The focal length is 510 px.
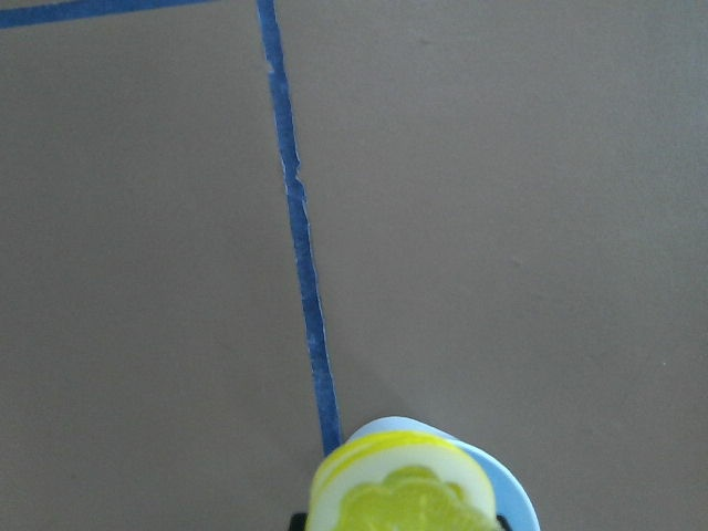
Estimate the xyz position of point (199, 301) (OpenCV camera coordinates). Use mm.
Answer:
(-77, 19, 254)

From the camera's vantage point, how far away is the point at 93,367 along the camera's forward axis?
0.248m

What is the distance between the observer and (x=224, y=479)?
0.812 ft

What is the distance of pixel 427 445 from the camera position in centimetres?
14.4

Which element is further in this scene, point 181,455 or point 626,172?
point 626,172

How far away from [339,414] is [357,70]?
0.177 meters

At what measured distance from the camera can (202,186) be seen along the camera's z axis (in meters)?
0.258

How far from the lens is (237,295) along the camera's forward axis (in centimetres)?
25.5

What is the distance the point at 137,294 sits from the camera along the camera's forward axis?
252 mm

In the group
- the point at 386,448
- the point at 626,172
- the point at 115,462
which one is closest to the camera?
the point at 386,448

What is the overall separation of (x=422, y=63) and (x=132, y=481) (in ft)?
0.838

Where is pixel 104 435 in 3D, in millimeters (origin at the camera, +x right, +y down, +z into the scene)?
(-121, 83, 246)

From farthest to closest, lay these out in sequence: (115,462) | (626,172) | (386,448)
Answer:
1. (626,172)
2. (115,462)
3. (386,448)

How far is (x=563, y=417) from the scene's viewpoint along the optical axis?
0.260 metres

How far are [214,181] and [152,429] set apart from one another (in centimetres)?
12.5

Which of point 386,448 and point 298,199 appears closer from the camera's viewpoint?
point 386,448

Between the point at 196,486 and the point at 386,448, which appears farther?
the point at 196,486

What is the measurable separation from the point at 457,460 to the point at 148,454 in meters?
0.169

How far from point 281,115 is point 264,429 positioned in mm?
158

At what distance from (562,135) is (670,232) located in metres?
0.078

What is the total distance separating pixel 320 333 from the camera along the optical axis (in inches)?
10.07

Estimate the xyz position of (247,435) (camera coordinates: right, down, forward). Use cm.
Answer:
(-5.3, 8.4, 25.0)

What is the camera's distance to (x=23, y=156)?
254 mm
